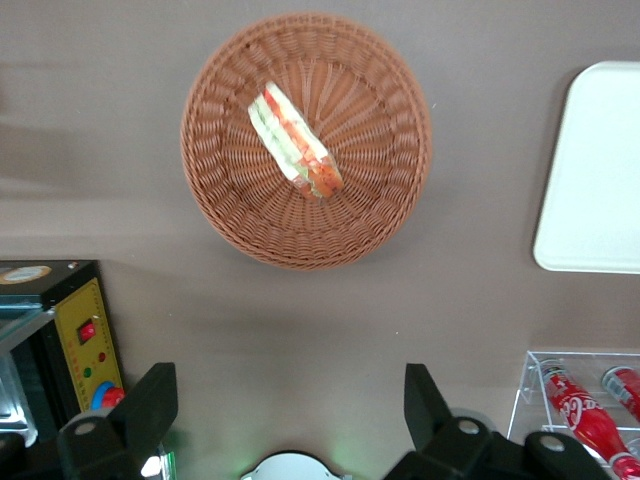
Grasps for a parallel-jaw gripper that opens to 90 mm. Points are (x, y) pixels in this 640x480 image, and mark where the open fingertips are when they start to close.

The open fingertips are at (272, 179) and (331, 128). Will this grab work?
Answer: Yes

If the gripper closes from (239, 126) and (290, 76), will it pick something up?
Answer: No

